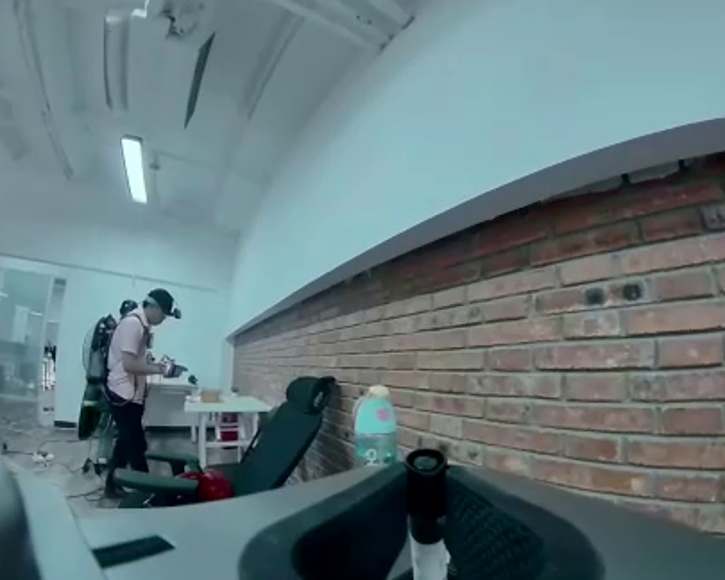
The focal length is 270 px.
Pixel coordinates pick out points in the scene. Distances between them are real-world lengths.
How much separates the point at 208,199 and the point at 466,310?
13.734 ft

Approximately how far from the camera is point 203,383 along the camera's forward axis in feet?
12.588

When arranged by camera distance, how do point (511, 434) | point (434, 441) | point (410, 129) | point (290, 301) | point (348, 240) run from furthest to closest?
point (290, 301)
point (348, 240)
point (410, 129)
point (434, 441)
point (511, 434)

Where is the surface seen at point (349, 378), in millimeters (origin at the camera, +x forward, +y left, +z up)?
(1097, 61, -363)

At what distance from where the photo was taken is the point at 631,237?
0.362 m

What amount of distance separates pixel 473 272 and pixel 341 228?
0.610 metres

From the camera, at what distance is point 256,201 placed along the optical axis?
3699 millimetres

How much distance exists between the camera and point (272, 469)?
2.841 ft

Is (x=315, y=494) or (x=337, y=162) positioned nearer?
(x=315, y=494)

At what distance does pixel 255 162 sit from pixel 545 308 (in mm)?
3352

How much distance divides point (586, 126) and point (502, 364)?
530mm

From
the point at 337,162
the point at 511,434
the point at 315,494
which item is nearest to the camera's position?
the point at 511,434

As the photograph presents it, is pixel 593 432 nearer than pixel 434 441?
Yes

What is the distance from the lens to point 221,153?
2897 mm

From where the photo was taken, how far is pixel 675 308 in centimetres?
26.7

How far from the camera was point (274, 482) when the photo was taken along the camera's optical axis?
79.5 cm

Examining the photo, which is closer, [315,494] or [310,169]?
[315,494]

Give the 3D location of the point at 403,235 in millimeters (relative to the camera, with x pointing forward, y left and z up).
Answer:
(771, -113, 157)

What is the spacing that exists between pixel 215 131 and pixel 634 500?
368.0cm

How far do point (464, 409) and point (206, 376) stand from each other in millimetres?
4318

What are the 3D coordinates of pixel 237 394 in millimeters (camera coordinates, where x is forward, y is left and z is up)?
(2362, 1183, -907)

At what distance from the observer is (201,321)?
13.193 ft

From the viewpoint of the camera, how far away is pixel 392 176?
870 millimetres
